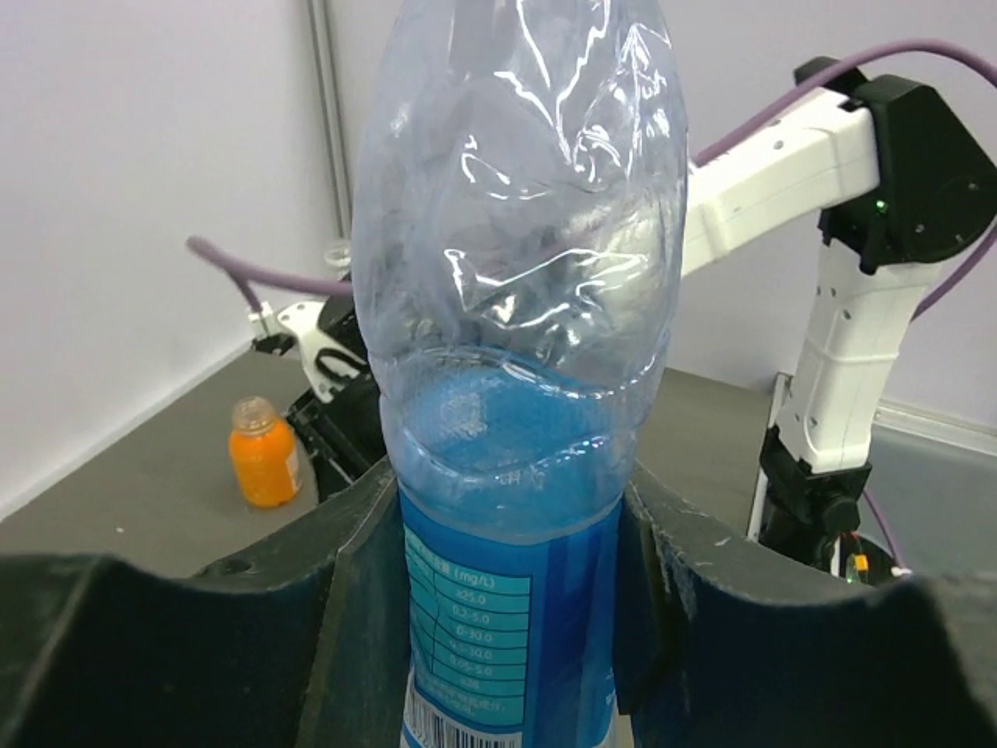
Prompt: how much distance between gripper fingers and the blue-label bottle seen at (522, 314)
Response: 6.7 cm from the fingertips.

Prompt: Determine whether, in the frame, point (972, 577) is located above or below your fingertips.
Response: In the frame, point (972, 577) is below the fingertips.

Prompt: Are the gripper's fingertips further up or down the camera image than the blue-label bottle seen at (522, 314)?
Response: In the camera image, the gripper's fingertips appear further down.

